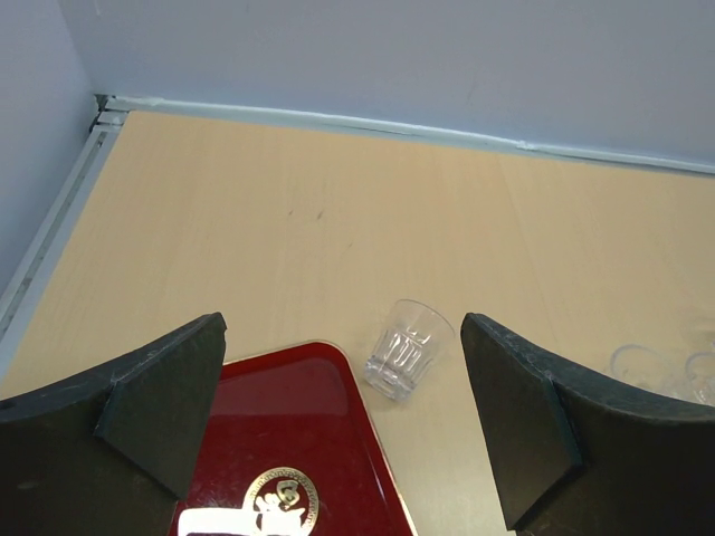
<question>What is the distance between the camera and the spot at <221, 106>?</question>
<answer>23.3 in</answer>
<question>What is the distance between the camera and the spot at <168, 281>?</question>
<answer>16.5 in</answer>
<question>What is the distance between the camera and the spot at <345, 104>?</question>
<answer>23.7 in</answer>
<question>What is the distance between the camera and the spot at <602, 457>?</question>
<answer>2.6 in</answer>
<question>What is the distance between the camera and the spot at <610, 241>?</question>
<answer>21.7 in</answer>
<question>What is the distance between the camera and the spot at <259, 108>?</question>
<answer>23.5 in</answer>
